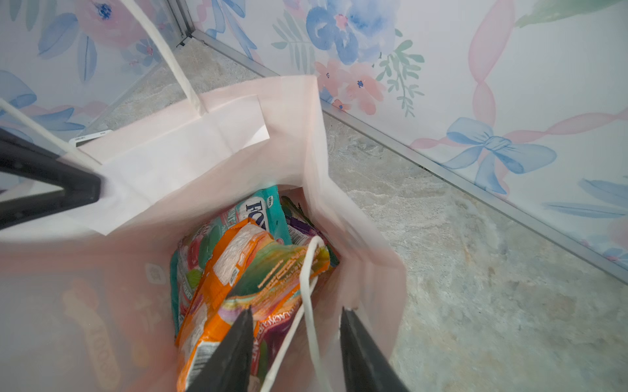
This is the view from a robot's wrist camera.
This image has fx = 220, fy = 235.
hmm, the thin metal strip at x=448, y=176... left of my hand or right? Right.
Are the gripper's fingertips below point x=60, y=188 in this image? Yes.
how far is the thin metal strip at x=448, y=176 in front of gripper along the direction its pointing 33.0 centimeters.
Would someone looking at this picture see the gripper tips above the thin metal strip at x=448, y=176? No.
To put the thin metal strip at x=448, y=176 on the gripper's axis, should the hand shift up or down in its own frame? Down.
